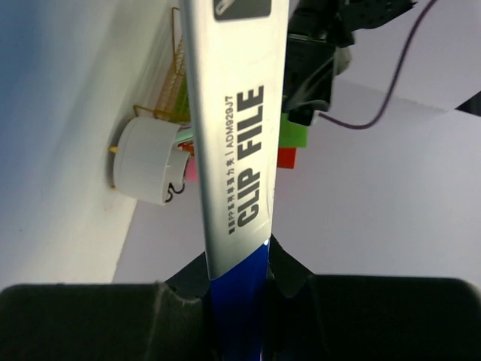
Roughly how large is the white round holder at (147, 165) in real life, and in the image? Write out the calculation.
True size ≈ 14.2 cm
Edge pixels: (142, 200), (160, 119)
Size in pixels = √((160 - 142)² + (200 - 119)²) = 83 px
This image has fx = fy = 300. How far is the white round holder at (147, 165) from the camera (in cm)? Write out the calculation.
Distance from the camera = focal length · true size / size in pixels = 300 · 14.2 / 83 = 51.3 cm
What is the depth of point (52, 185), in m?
0.319
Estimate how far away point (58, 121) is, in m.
0.302
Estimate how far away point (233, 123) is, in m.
0.060
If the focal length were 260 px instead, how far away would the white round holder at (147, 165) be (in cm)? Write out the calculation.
Distance from the camera = focal length · true size / size in pixels = 260 · 14.2 / 83 = 44.5 cm
